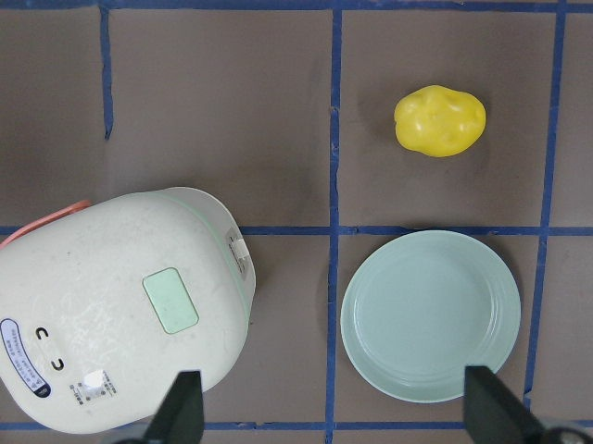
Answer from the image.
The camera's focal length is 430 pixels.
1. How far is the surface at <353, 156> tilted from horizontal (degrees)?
0°
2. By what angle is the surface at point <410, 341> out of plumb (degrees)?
88°
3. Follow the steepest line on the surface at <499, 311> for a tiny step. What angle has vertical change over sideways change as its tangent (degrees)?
22°
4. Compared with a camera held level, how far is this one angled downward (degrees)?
81°
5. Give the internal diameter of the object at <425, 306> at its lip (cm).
19.1 cm
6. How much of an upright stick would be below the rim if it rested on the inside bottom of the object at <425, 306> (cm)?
1.5 cm
